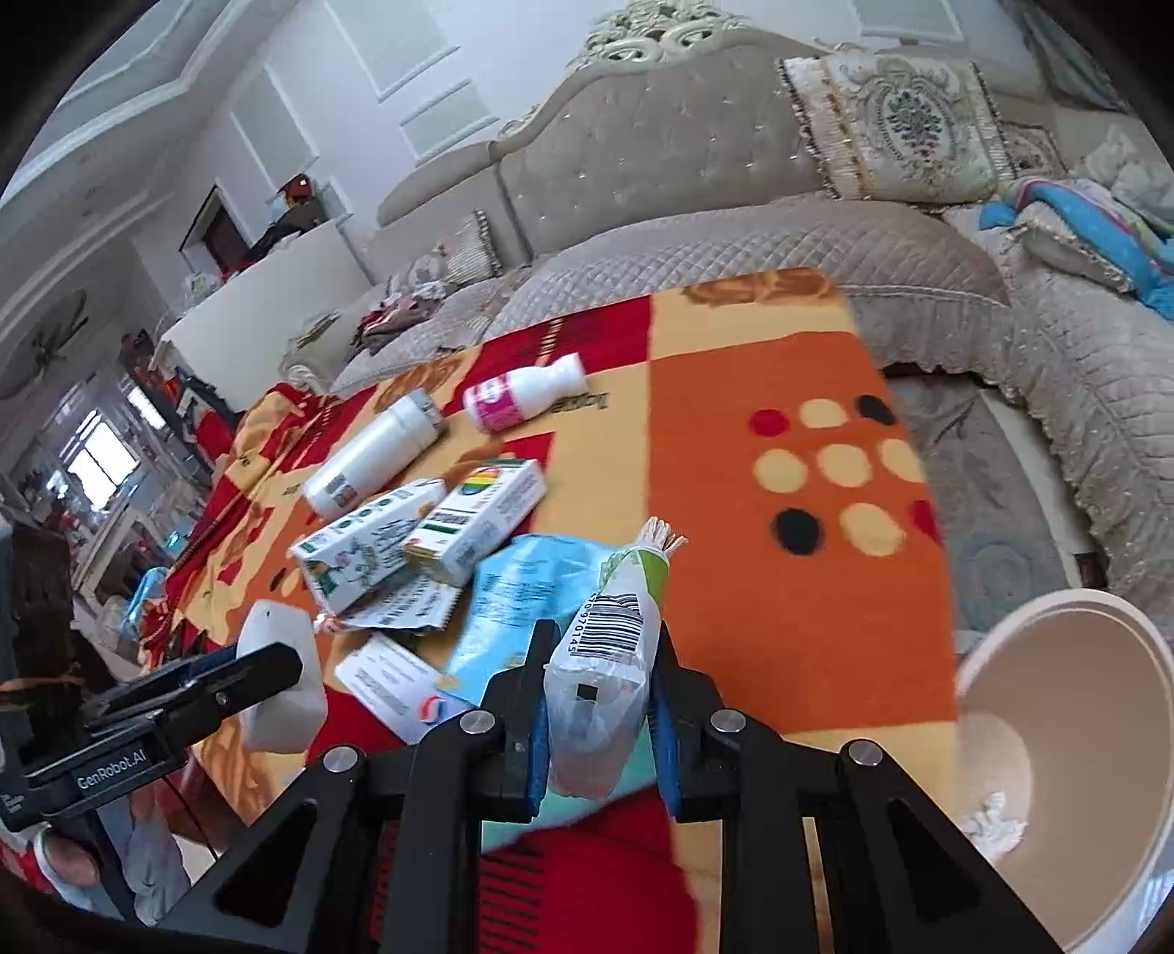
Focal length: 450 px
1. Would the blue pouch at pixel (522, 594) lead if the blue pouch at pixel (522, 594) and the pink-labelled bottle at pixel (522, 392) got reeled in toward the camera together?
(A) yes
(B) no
A
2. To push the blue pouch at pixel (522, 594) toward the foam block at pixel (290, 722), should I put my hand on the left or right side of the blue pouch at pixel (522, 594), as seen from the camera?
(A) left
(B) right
B
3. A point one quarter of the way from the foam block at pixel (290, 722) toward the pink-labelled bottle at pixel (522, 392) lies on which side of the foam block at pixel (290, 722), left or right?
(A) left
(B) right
B
